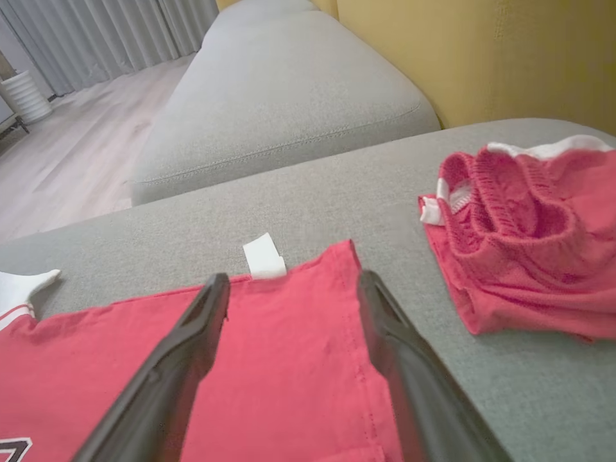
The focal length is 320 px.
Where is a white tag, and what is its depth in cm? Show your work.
Pixel: (264, 256)
Opposite edges: (247, 263), (277, 252)
Apparent span = √((277 - 247)² + (263 - 252)²) = 32 px
Actual span ≈ 2.6 cm
Distance = focal length × actual span / apparent span = 320 × 2.6 / 32 = 26.0 cm
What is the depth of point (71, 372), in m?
0.214
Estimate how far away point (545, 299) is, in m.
0.159
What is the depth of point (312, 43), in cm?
78.3
